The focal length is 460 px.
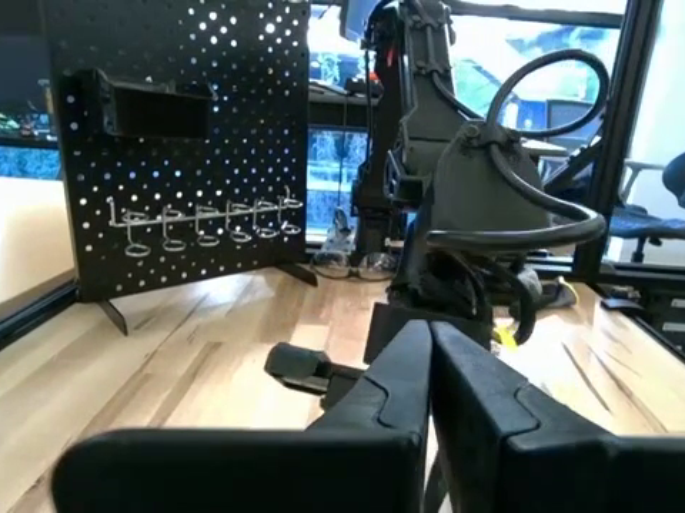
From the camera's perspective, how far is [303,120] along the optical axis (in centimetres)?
62.9

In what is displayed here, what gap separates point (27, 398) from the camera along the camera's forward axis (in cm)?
39.5

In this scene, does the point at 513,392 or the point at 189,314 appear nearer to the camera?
the point at 513,392

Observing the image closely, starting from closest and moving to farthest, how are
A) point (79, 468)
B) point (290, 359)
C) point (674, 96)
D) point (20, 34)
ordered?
1. point (79, 468)
2. point (290, 359)
3. point (20, 34)
4. point (674, 96)

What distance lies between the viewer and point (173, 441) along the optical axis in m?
0.037

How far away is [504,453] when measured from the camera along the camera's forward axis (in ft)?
0.176

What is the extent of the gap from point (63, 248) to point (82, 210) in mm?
349

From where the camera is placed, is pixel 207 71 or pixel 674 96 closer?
pixel 207 71

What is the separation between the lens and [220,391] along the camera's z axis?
1.364 feet

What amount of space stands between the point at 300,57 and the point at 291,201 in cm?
18.7

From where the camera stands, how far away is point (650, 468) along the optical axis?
33 mm

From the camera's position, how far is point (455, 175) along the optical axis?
239 mm

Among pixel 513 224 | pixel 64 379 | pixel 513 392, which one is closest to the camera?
pixel 513 392

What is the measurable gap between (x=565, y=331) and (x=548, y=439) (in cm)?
58.0

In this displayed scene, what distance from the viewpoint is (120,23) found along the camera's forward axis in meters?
0.479

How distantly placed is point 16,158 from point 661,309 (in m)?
2.836

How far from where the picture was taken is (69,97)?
46.9 cm

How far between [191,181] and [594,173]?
23.29 inches

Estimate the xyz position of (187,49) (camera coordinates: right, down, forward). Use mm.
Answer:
(-170, -229, 523)

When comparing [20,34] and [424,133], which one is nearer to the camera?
[424,133]

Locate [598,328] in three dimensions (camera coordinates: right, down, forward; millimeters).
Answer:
(333, 94, 576)

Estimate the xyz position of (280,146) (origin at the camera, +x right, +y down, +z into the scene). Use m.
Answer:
(-0.080, -0.145, 0.616)

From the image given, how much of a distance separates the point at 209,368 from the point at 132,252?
0.586 feet
